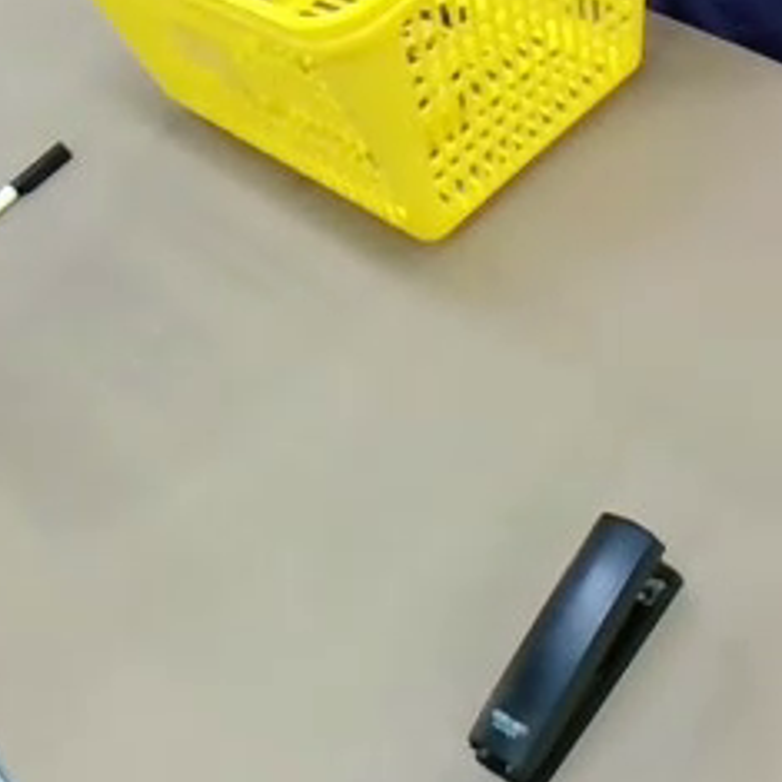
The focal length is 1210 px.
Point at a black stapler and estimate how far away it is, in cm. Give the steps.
Position in the image: (620, 587)
Edge pixels: (495, 769), (650, 536)
Apparent size = sqrt((650 - 495)^2 + (769 - 536)^2) = 280 px
Physical size ≈ 11.4 cm
Distance from the camera = focal length * physical size / apparent size = 1210 * 11.4 / 280 = 49.3 cm
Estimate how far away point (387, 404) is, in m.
0.63
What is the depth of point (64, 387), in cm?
70.5
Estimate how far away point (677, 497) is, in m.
0.55
